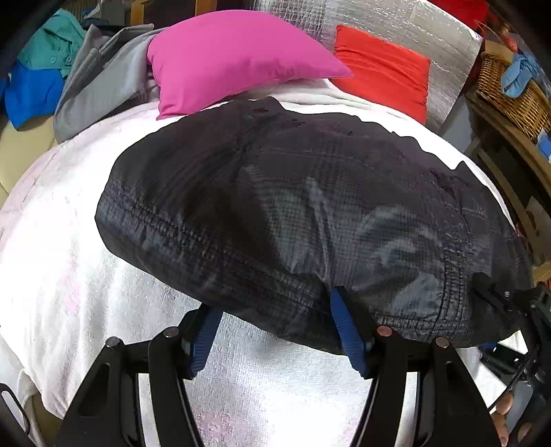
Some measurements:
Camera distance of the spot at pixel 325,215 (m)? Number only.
0.119
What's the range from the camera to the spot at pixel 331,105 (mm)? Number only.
394
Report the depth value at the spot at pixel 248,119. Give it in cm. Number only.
19.6
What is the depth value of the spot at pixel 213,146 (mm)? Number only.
145
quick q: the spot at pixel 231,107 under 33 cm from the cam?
yes
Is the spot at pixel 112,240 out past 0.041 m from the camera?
yes
